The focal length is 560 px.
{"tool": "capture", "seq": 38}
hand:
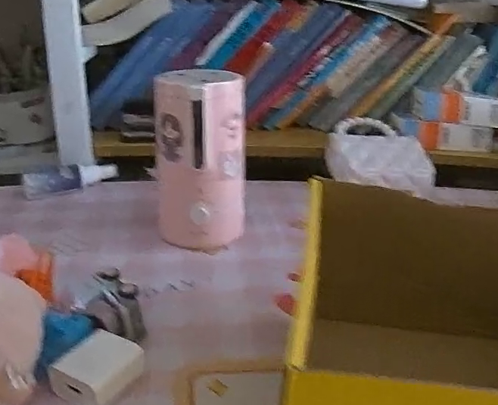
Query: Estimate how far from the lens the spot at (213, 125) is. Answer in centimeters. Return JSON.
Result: {"value_cm": 51.9}
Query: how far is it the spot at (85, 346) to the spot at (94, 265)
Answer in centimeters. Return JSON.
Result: {"value_cm": 16.8}
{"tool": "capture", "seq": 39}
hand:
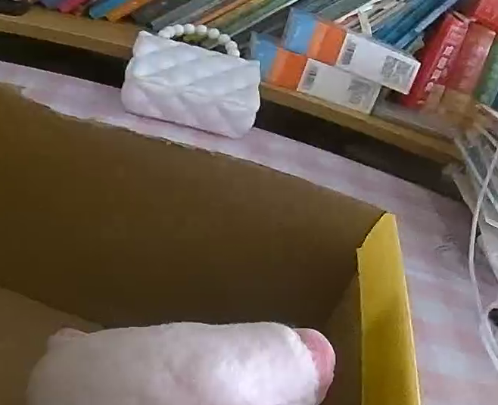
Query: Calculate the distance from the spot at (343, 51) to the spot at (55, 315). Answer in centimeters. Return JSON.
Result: {"value_cm": 44.3}
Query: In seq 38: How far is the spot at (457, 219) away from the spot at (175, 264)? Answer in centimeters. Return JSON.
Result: {"value_cm": 26.8}
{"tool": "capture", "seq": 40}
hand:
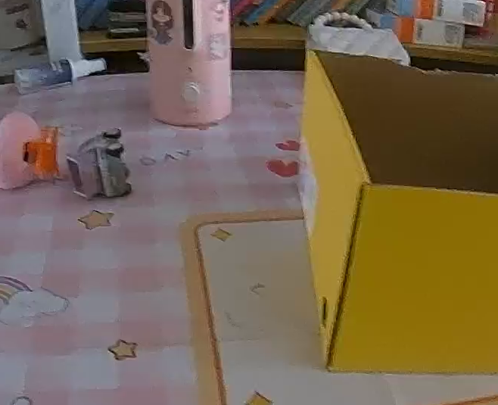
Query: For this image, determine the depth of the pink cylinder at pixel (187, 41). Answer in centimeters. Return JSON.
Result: {"value_cm": 55.0}
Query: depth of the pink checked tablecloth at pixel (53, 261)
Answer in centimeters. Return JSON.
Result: {"value_cm": 38.7}
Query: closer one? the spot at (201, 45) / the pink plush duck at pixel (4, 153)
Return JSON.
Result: {"value": "pink plush duck at pixel (4, 153)"}
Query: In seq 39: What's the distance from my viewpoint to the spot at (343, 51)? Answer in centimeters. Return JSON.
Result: {"value_cm": 60.3}
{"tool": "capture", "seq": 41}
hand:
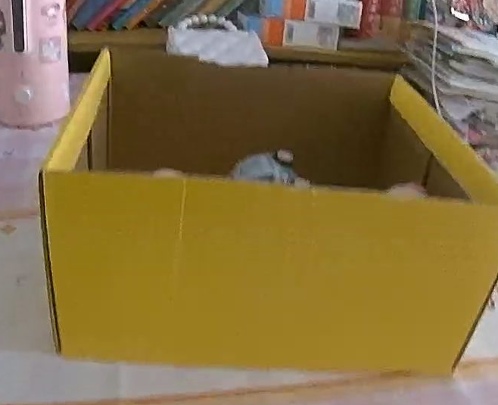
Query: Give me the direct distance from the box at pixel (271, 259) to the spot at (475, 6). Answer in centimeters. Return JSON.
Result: {"value_cm": 80.5}
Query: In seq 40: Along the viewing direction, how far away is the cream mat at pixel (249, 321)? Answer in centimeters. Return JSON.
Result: {"value_cm": 34.6}
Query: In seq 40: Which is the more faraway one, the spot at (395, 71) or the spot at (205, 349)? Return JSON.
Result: {"value": "spot at (395, 71)"}
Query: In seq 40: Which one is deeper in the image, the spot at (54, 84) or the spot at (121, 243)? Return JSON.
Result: {"value": "spot at (54, 84)"}
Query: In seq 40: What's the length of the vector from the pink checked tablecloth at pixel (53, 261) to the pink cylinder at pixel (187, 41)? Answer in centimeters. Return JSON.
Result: {"value_cm": 27.2}
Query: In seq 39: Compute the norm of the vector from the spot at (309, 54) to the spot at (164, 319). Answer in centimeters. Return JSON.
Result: {"value_cm": 41.0}
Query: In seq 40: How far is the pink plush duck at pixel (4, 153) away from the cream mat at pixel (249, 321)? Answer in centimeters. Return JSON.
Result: {"value_cm": 26.0}
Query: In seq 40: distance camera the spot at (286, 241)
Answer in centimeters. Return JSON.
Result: {"value_cm": 42.3}
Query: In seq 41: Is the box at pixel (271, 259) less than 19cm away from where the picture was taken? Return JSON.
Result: {"value": false}
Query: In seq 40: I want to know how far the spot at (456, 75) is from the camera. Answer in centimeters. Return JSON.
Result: {"value_cm": 44.2}
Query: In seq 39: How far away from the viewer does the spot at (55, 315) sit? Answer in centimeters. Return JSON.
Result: {"value_cm": 28.4}
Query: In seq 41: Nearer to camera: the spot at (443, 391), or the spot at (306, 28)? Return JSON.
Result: {"value": "spot at (443, 391)"}
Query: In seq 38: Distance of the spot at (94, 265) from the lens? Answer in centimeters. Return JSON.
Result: {"value_cm": 53.0}
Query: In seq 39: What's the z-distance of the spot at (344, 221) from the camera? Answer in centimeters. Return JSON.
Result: {"value_cm": 24.1}
